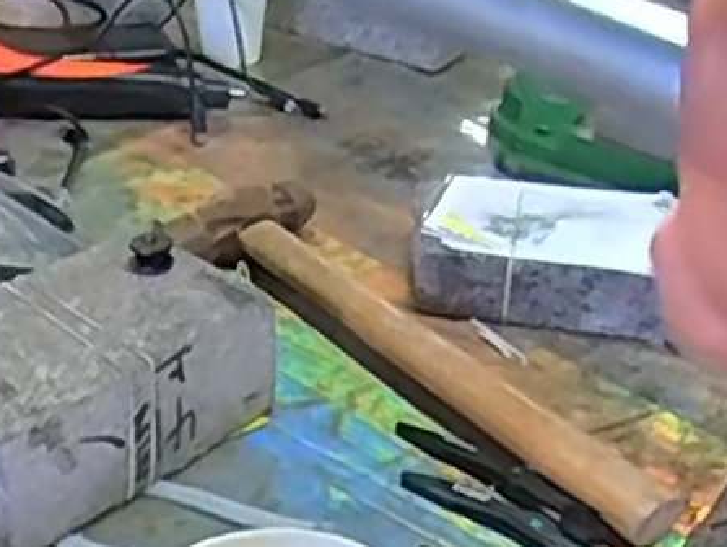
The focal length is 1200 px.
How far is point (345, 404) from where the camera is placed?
22.13 inches

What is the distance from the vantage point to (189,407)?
1.678 ft

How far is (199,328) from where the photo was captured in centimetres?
50.6

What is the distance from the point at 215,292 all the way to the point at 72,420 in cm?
9.6

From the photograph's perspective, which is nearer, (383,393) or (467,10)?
(467,10)

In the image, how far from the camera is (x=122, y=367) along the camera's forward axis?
0.478 m

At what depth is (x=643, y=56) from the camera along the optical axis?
0.155m

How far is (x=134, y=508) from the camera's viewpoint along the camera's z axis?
1.636 ft

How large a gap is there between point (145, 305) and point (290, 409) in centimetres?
8.9

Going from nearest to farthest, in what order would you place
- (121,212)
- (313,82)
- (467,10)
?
(467,10) < (121,212) < (313,82)

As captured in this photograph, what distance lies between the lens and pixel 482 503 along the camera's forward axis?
497 millimetres

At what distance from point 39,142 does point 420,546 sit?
1.400 feet

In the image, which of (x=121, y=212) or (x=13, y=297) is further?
(x=121, y=212)

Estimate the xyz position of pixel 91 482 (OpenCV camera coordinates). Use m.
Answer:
(-0.109, 0.084, 0.479)

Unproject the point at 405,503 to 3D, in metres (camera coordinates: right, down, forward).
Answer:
(0.018, 0.097, 0.505)

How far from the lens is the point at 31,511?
1.501ft

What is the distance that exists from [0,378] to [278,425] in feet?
0.446

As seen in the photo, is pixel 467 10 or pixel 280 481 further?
pixel 280 481

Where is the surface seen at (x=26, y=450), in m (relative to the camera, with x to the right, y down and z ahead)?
(-0.125, 0.066, 0.445)

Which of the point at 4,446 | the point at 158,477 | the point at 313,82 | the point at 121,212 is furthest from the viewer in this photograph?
the point at 313,82

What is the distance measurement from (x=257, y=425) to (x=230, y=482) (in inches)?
1.53

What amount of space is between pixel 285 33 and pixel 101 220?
0.342 m

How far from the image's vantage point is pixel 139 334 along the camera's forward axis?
0.499 metres
